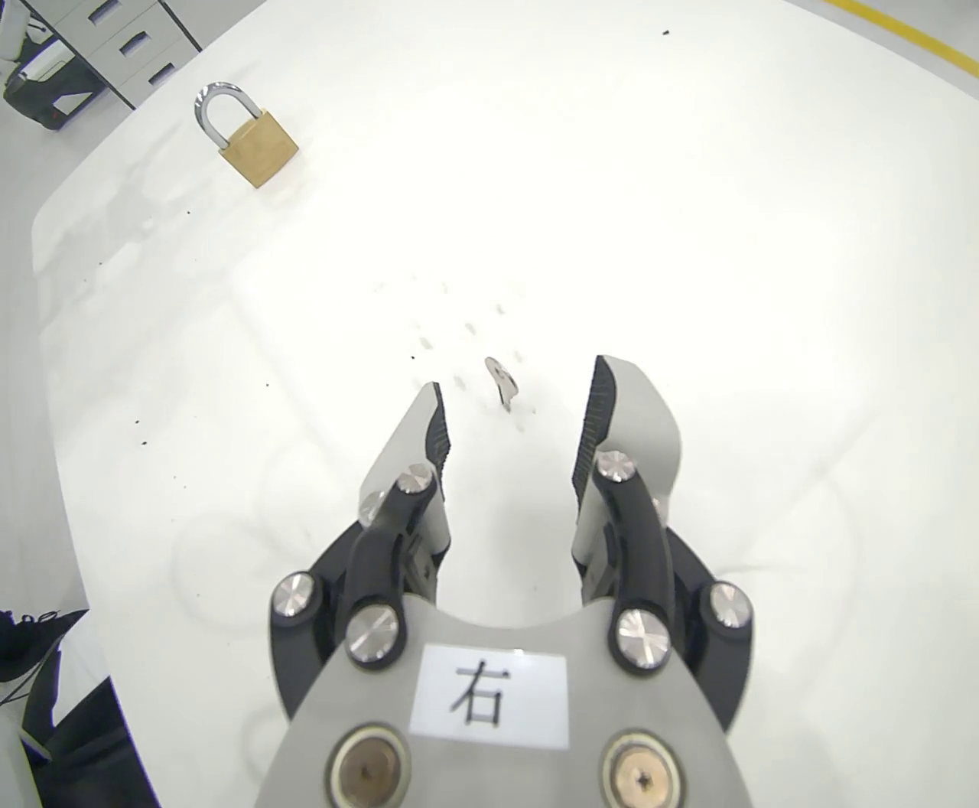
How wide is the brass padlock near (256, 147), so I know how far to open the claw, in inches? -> It measures about 1.6 inches.
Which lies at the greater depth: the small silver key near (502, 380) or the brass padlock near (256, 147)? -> The brass padlock sits farther back.
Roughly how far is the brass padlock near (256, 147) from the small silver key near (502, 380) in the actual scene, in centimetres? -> Close to 25.3 centimetres.
